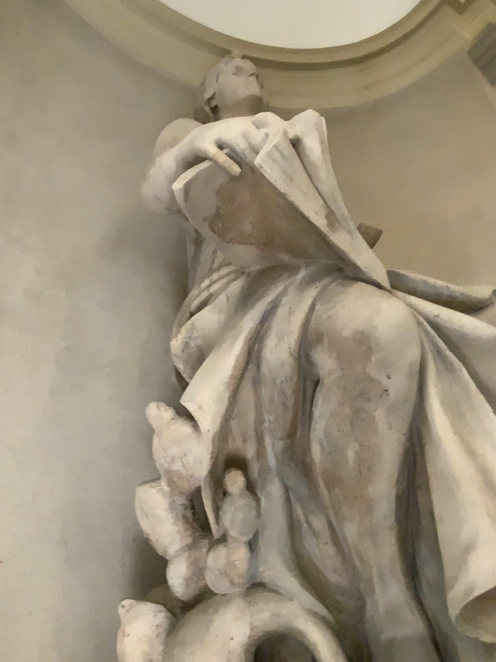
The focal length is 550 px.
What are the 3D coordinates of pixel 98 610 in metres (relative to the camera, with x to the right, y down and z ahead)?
(-0.47, 0.88, 1.73)

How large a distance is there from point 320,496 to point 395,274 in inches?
27.0

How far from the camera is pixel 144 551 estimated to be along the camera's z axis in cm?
195

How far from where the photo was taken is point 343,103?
4.08 metres

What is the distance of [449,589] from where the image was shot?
115 centimetres

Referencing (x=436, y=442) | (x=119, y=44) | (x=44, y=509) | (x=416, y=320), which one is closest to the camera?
(x=436, y=442)

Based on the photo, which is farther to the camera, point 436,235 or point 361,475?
point 436,235

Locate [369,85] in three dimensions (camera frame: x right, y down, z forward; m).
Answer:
(0.89, -1.81, 4.09)

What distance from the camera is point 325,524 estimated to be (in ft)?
4.86

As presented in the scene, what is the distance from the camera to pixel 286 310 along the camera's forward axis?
1404 millimetres

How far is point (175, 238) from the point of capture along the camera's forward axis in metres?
2.88

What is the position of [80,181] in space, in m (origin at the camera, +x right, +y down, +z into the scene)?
(-0.78, -0.69, 2.56)

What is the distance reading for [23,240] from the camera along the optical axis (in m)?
2.10

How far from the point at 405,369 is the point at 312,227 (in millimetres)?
432

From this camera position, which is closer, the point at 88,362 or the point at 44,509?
the point at 44,509

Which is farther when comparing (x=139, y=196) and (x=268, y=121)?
(x=139, y=196)

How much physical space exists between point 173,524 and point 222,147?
1013mm

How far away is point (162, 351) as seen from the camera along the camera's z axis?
2.45m

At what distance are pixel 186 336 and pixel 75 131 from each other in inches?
60.2

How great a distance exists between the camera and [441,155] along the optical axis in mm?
3596

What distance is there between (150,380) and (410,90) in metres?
2.97

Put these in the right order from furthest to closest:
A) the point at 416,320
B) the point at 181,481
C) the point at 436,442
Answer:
the point at 181,481, the point at 416,320, the point at 436,442

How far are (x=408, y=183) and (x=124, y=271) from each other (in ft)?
6.77
